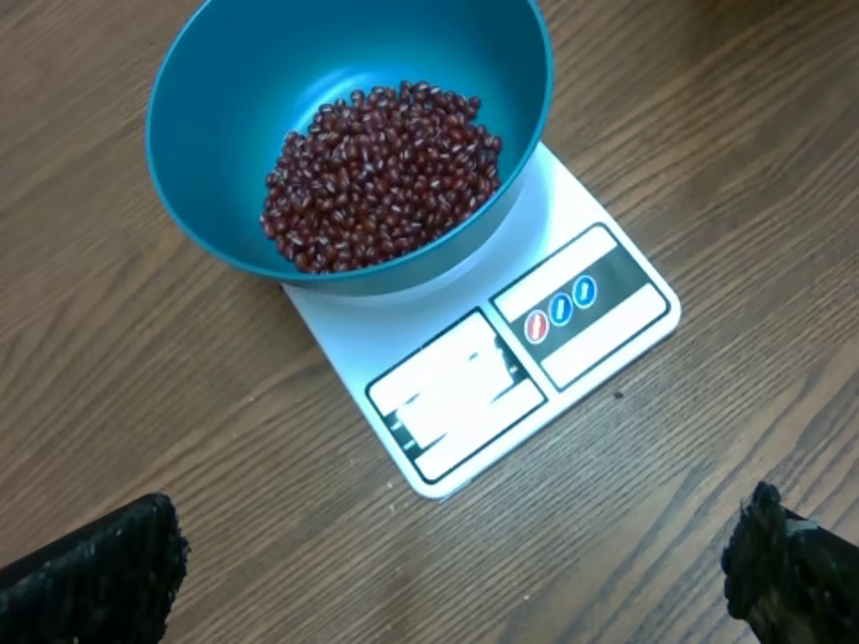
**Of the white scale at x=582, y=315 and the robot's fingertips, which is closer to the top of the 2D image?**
the white scale at x=582, y=315

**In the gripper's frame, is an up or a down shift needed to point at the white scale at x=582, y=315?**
down

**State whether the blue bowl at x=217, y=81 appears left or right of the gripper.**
left

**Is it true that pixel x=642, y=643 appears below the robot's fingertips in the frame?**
yes

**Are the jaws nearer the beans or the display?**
display

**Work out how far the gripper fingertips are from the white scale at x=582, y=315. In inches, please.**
7.5

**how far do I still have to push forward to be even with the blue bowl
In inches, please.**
8.5

